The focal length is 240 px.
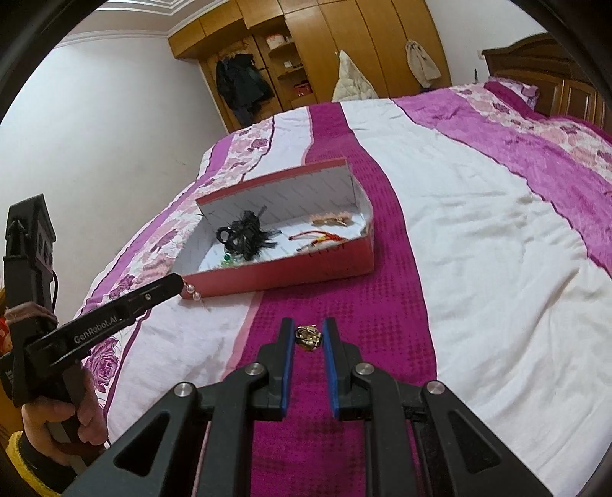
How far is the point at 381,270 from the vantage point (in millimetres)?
246

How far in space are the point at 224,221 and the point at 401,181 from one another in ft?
1.07

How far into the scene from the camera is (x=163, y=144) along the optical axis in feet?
5.76

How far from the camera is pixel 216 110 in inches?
102.83

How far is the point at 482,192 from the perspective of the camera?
282 millimetres

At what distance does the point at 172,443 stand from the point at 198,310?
0.27 metres

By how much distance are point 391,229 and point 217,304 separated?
245 millimetres

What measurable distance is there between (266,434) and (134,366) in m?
0.22

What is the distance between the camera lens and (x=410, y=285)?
0.21 m

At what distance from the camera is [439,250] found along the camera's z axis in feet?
0.76

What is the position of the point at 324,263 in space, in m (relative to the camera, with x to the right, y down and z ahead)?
(0.019, -0.002, 0.243)

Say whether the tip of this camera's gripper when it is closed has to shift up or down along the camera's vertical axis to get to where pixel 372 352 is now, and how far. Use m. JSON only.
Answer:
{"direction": "down", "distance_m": 0.035}

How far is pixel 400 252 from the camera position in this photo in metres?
0.26

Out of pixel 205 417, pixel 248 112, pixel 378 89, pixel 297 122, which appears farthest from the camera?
pixel 248 112

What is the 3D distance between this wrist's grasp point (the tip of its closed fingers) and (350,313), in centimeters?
9.4

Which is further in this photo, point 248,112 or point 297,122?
point 248,112

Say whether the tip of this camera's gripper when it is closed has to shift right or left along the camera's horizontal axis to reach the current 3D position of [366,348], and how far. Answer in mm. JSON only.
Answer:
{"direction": "right", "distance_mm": 49}

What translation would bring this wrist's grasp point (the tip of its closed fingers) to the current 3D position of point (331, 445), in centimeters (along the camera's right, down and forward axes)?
(1.7, 9.2, 0.1)

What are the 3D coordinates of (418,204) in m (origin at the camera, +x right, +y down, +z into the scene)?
(0.161, -0.087, 0.302)

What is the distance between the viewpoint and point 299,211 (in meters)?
0.39

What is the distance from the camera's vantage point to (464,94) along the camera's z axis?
0.80 meters

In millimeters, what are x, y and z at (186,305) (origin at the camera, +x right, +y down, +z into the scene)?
(-169, 57, 298)

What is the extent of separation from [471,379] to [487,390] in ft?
0.06

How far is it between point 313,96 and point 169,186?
1816 mm

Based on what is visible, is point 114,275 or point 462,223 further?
point 114,275

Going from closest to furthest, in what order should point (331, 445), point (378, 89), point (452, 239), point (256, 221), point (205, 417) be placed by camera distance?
point (205, 417)
point (331, 445)
point (452, 239)
point (256, 221)
point (378, 89)
